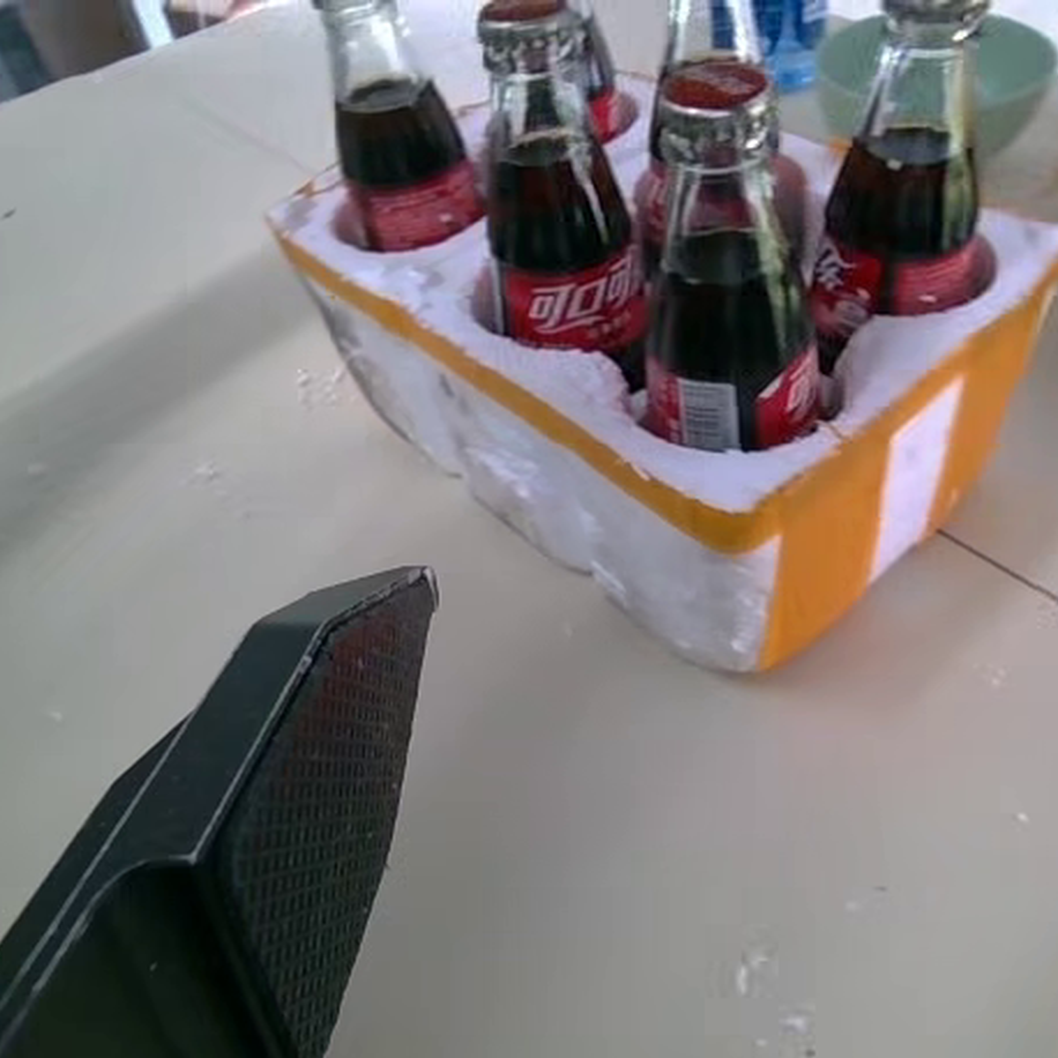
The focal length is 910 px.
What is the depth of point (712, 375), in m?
0.246
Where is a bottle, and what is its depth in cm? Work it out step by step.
Position in the image: (403, 151)
Endpoints: (339, 133), (442, 101)
Size in pixels = √((442 - 339)² + (133 - 101)²) = 108 px
Real size ≈ 3.9 cm
Distance from the camera = focal length · real size / size in pixels = 910 · 3.9 / 108 = 32.9 cm
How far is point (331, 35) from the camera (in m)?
0.306
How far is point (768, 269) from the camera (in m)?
0.232
